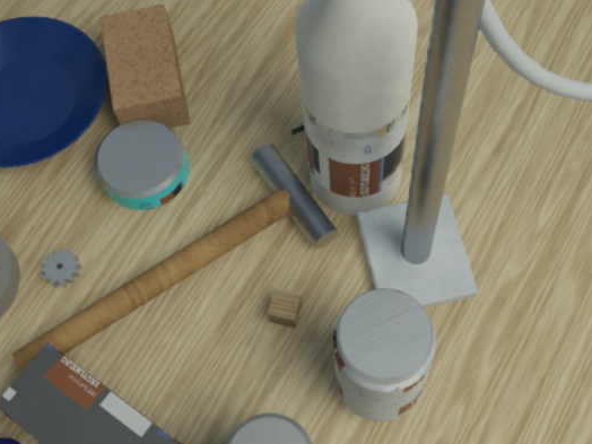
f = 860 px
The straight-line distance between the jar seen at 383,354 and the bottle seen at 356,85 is 192mm.
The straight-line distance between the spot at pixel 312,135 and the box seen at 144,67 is 213mm.
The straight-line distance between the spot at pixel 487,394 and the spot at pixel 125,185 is 376mm.
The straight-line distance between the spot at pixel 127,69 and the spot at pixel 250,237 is 203mm.
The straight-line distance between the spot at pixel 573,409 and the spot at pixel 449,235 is 185mm.
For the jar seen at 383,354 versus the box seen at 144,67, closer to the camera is the jar.
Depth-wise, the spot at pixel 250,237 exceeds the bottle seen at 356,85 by 189mm.
